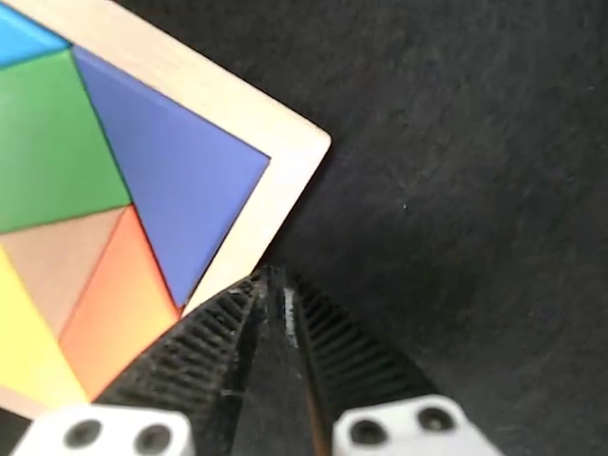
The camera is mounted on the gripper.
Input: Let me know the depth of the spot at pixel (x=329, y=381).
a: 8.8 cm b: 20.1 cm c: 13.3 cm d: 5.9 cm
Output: a: 8.8 cm
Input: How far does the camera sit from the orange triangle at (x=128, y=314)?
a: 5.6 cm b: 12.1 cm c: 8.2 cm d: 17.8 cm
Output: b: 12.1 cm
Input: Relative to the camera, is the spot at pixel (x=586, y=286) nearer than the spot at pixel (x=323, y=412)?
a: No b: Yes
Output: a: No
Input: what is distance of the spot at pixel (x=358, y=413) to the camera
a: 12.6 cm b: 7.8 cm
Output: b: 7.8 cm
